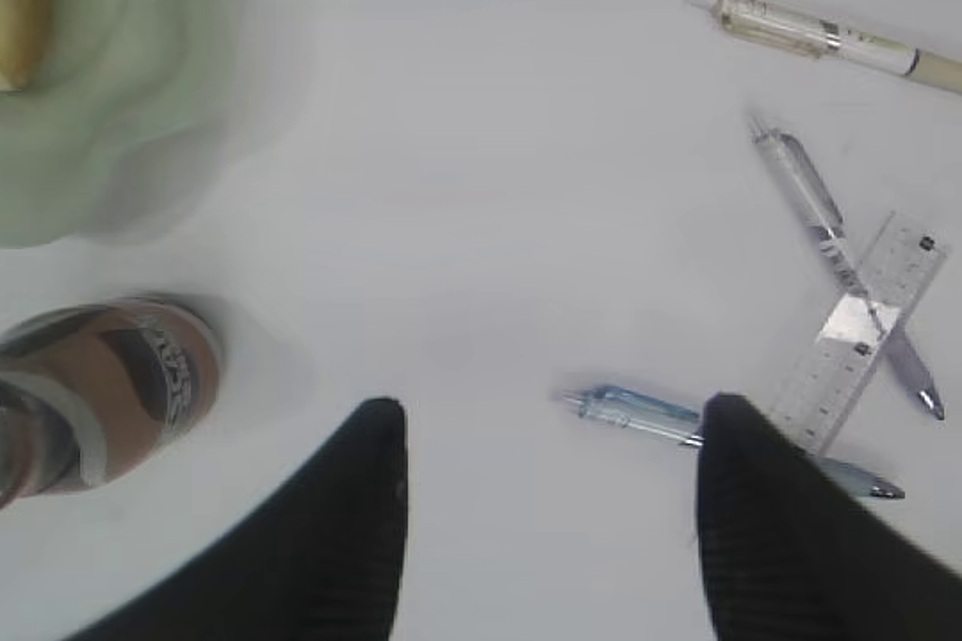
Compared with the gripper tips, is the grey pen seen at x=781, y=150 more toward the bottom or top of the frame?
The grey pen seen at x=781, y=150 is closer to the top edge than the gripper tips.

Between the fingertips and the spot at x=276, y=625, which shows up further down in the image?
In the image, the spot at x=276, y=625 appears further down.

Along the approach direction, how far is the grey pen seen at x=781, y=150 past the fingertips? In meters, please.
0.241 m more.

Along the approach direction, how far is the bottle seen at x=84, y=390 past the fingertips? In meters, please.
0.110 m more.

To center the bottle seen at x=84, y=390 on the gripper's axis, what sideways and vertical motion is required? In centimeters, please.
To line the gripper up with the bottle seen at x=84, y=390 in its own frame, it should move 12.8 cm left and 5.6 cm down.

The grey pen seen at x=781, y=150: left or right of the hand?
Right!

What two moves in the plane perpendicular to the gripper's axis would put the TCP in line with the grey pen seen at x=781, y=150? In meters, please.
Move the gripper 0.095 m right and 0.025 m down.

